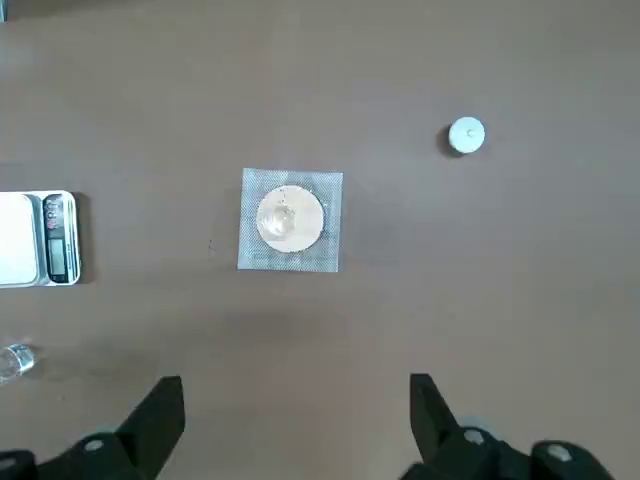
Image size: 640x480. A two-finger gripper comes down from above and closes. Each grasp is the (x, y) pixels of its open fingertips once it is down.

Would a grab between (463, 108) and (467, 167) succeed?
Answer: Yes

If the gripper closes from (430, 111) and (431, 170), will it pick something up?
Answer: No

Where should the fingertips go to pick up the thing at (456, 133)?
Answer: [[450, 117], [474, 157]]

